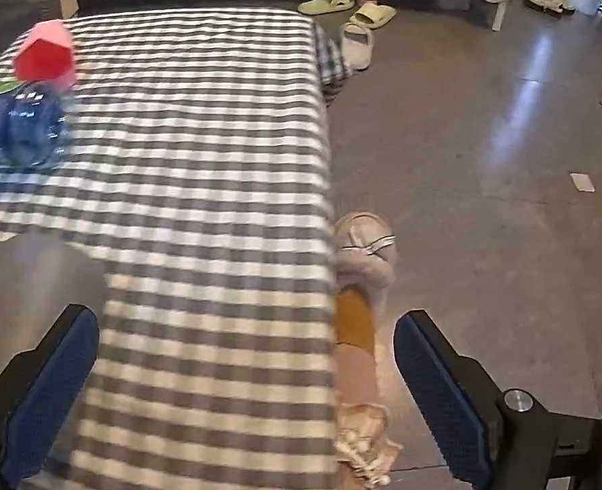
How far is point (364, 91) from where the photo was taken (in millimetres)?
1199

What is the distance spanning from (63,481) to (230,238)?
18.0cm

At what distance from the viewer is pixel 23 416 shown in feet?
0.211

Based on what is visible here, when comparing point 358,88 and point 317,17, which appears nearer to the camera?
point 358,88

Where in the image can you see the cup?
(30,310)

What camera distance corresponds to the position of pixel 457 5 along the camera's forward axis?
5.198 feet

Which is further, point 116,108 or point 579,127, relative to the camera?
point 579,127

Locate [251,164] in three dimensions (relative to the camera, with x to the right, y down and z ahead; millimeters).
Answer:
(-36, -59, 301)

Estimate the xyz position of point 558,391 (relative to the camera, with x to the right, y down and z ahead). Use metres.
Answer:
(0.539, 0.313, 0.712)

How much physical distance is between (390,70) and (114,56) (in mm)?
1088

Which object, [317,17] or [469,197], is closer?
[469,197]

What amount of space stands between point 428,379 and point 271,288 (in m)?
0.158

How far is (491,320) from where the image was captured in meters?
0.799

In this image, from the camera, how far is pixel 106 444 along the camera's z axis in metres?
0.185

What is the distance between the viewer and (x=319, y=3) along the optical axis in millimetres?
1473

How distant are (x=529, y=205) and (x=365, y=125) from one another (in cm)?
50.1

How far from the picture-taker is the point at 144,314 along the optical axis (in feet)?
0.755

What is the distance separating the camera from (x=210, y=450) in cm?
19.1
